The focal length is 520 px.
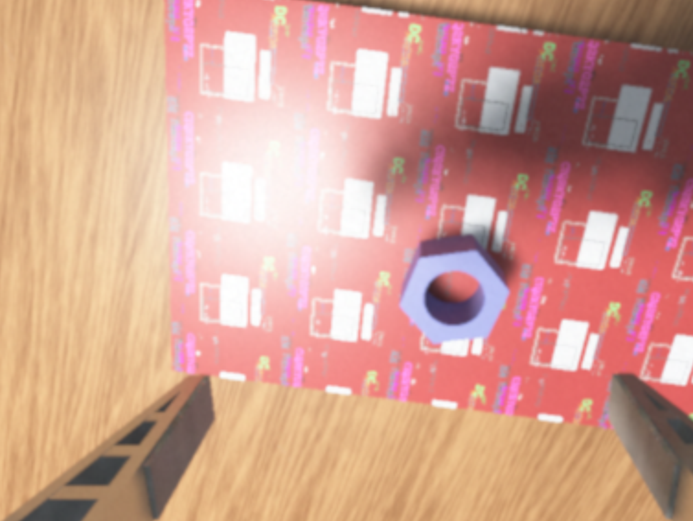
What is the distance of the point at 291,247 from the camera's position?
0.755 ft

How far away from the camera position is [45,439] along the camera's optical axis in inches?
12.35

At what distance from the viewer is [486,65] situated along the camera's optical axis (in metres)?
0.189

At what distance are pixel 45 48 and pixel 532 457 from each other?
0.986 ft

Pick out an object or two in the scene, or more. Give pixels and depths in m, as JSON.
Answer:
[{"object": "nut", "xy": [458, 313], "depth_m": 0.219}, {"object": "book", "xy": [460, 144], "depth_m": 0.202}]

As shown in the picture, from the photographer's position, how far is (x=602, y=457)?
0.881ft

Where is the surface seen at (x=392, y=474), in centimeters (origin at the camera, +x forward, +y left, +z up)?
(29.1, -2.7, -11.5)

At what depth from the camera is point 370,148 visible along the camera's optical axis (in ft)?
0.683

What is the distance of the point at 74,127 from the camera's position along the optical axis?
241 mm

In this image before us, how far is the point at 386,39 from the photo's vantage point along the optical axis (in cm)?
19.1

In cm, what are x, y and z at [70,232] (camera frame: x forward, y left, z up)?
(26.2, 12.8, 1.4)

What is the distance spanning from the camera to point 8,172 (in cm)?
25.4
